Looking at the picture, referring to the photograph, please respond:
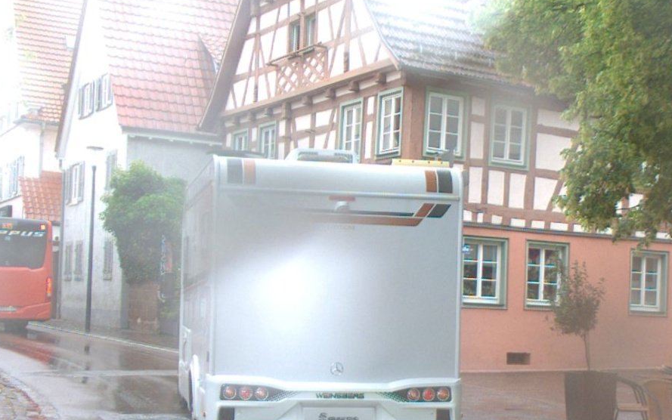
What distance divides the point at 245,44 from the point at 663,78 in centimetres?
1907

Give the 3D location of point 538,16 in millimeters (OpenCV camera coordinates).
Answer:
(2616, -2377, 15805)

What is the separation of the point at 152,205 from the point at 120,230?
5.91 ft

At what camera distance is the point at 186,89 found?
3928cm

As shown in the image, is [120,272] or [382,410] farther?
[120,272]

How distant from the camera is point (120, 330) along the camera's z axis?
35.2 meters

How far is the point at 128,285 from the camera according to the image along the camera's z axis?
122 feet

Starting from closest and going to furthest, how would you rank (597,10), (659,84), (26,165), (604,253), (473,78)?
(659,84) → (597,10) → (473,78) → (604,253) → (26,165)

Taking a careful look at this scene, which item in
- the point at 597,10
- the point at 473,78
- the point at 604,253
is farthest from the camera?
the point at 604,253

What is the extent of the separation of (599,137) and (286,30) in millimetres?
16722

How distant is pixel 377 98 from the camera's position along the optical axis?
79.3ft

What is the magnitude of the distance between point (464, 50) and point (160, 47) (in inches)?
717

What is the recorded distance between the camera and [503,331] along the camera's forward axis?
23518 mm

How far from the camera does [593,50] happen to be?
1481 centimetres

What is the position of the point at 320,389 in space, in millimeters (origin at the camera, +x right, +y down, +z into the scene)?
(-127, 1423, 10100)

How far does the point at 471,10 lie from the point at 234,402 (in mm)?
8012

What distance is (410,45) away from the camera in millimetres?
23256

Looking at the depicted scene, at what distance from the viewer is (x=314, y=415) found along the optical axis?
10087 millimetres

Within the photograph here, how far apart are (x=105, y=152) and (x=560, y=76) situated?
25377 mm

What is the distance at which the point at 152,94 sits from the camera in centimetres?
3853

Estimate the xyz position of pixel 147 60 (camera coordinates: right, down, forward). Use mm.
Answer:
(-5961, -4509, 39455)

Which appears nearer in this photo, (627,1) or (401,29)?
(627,1)
